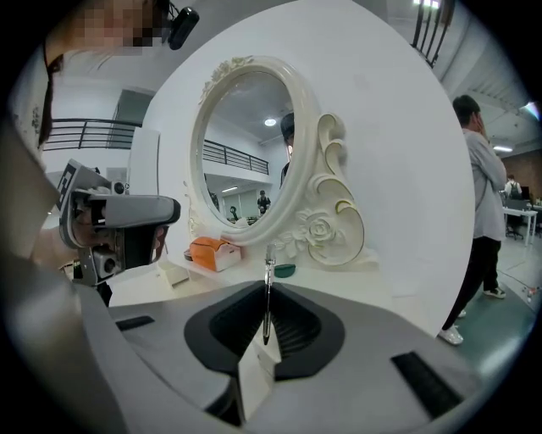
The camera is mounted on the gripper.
camera-to-point x=372, y=120 minus camera-to-thin silvery stick near x=268, y=288 (mm)? Use a full sentence.
Behind the thin silvery stick near x=268, y=288, at a greater camera distance, sits point x=372, y=120, by 75 mm.
Say which is nearer to the lens: point x=261, y=238 or point x=326, y=119. Use a full sentence.
Between point x=326, y=119 and point x=261, y=238, the nearer to the camera turns out to be point x=326, y=119.
i need the depth for point x=390, y=216
I need it in mm. Tell me briefly.
Point x=390, y=216 lies at roughly 181 mm from the camera.
Pick the nearer of point x=371, y=200 and point x=201, y=289. Use a full sentence.
Comparing how far point x=371, y=200 and point x=201, y=289 are from the camera, the nearer is point x=371, y=200.
Please compute the straight-line distance between the thin silvery stick near x=268, y=288 and point x=390, y=216. I need it in mm. Use a full sentence.
distance from the thin silvery stick near x=268, y=288 to point x=390, y=216 is roughly 241 mm
What is the distance between the camera and point x=204, y=247 (mm)? Tell me briefly.
In camera coordinates, point x=204, y=247 has a depth of 331 mm.
